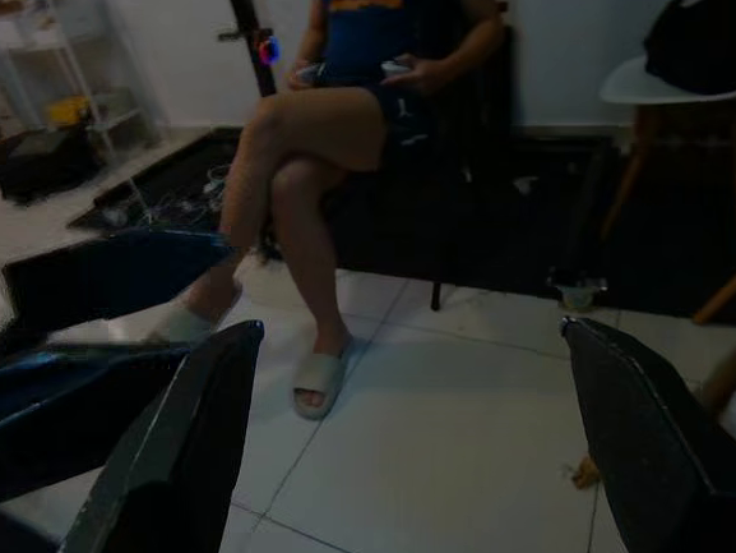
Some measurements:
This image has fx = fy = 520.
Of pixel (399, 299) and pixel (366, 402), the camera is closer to pixel (366, 402).
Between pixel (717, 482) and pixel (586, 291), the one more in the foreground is pixel (717, 482).
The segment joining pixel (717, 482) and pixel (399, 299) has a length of 1.27 m.
